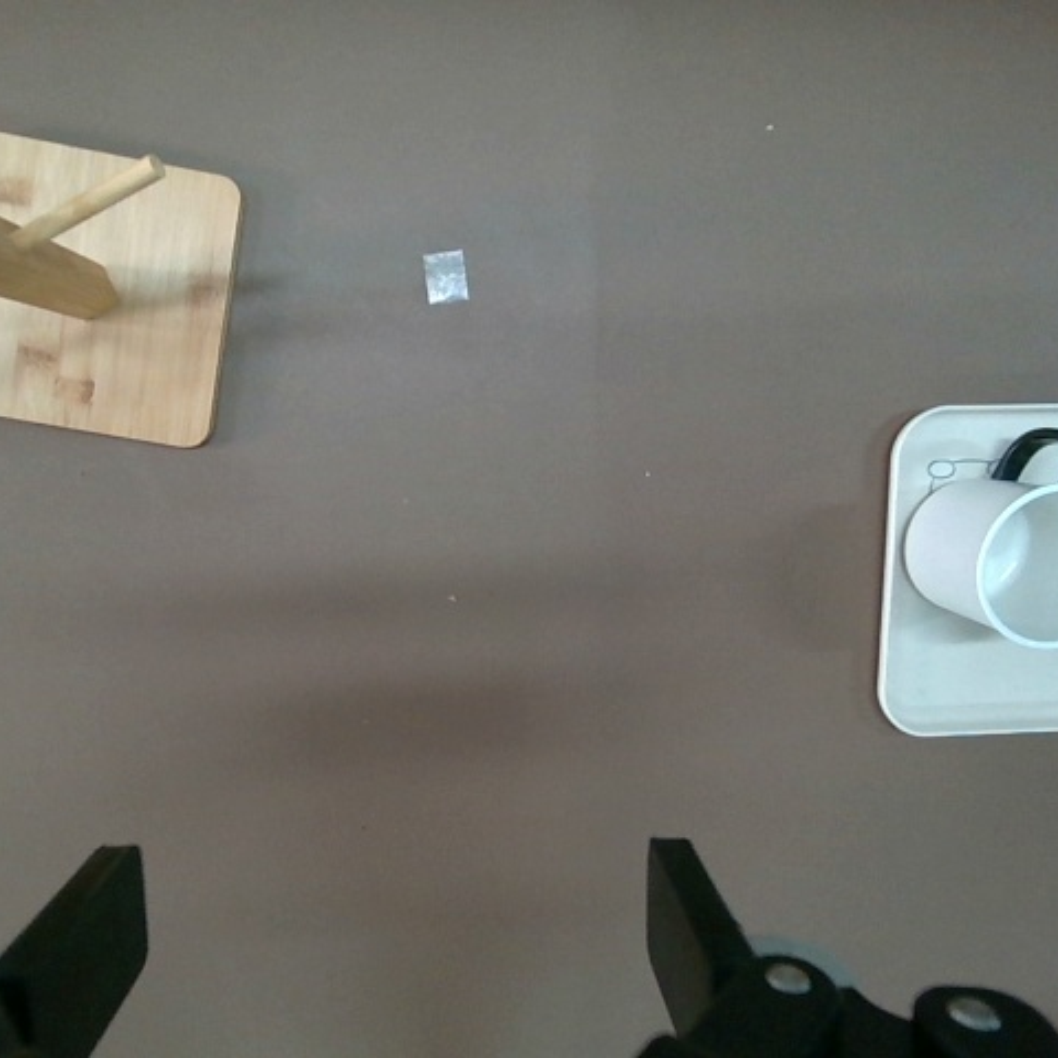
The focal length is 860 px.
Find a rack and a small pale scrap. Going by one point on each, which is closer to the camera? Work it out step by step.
Rack: at (84, 289), depth ~ 45.4 cm
Small pale scrap: at (444, 278), depth ~ 51.5 cm
Compare the depths: 45.4 < 51.5
Closer: rack
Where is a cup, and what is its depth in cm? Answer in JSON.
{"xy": [1026, 558], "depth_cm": 56.0}
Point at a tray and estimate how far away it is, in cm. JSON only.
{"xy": [977, 706], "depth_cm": 57.3}
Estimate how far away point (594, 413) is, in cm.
53.2
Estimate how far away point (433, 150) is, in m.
0.504
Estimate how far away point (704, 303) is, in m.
0.525
